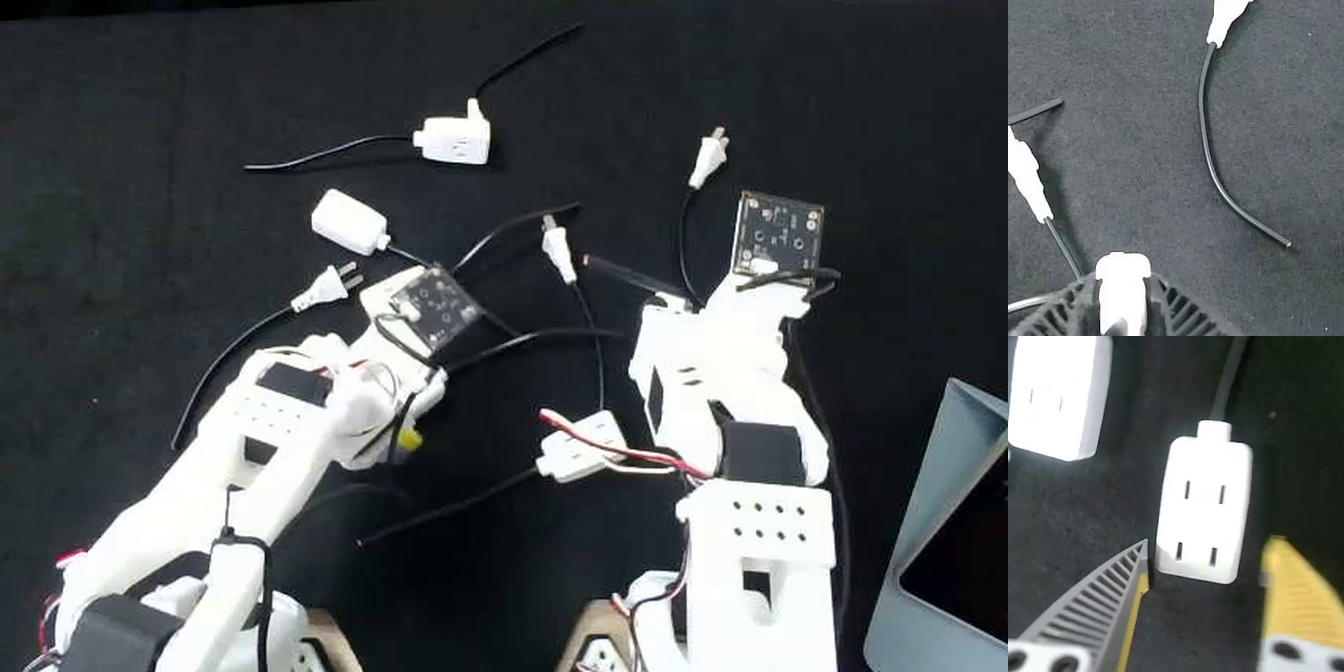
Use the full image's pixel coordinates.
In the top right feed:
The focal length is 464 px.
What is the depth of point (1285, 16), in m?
0.251
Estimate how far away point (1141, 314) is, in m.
0.125
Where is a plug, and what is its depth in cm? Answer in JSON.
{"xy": [1122, 268], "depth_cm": 13.0}
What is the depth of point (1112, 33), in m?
0.262
